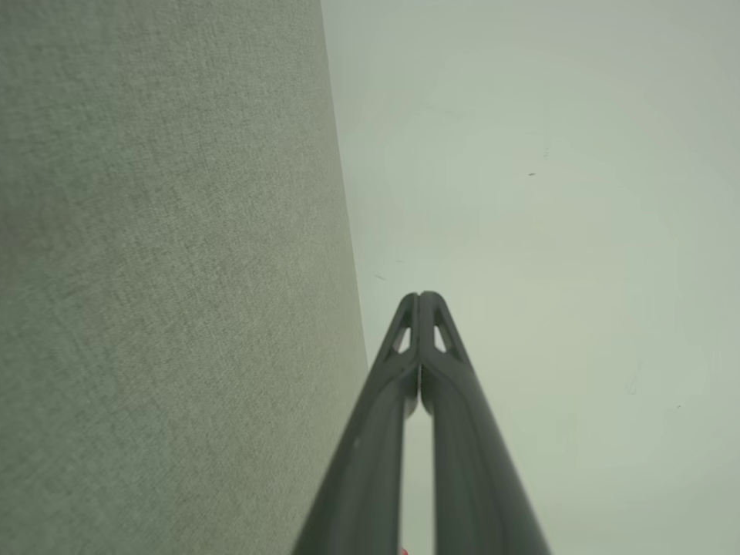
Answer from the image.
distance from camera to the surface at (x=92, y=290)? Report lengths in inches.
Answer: Maybe 6 in.
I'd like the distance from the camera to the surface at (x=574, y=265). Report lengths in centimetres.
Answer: Roughly 56 cm.
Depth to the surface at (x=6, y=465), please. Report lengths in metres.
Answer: Roughly 0.13 m from the viewpoint.
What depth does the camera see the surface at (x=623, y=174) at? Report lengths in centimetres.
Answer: That's 49 cm.
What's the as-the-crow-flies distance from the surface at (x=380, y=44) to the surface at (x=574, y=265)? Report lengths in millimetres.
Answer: Close to 428 mm.
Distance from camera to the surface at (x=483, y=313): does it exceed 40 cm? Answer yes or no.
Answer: yes
